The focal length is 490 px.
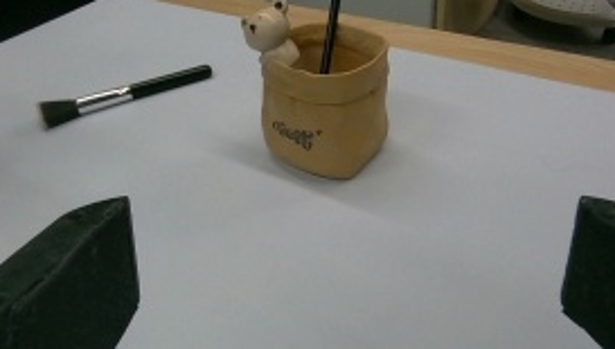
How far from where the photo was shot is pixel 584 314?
0.09 meters

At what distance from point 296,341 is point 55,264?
0.584 feet

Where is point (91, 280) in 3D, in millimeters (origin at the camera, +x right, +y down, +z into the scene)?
(-34, 16, 75)

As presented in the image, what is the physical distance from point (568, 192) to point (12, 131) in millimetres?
420

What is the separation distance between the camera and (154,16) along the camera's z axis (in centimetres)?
58.0

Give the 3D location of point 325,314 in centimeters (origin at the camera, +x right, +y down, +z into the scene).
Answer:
(0.9, 6.9, 24.1)

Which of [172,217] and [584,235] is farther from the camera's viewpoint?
[172,217]

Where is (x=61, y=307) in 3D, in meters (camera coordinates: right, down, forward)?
(-0.034, 0.019, 0.068)

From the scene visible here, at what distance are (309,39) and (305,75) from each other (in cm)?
6.2

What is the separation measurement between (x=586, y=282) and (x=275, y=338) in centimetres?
16.8

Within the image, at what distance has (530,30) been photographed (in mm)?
1796

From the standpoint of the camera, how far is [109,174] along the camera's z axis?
1.137 ft

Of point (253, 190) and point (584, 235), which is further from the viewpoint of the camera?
point (253, 190)

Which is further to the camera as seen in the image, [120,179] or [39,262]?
[120,179]

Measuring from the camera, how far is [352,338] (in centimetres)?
22.9

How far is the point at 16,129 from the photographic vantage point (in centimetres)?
40.6

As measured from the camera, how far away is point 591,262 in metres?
0.09

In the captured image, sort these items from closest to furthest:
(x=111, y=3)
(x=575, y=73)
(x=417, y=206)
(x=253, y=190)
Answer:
(x=417, y=206)
(x=253, y=190)
(x=575, y=73)
(x=111, y=3)

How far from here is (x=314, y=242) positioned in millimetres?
279

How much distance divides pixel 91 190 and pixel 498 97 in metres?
0.31

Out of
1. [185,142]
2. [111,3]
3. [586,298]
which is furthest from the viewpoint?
[111,3]

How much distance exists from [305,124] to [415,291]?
11.6cm

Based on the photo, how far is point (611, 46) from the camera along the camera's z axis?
1.65 meters
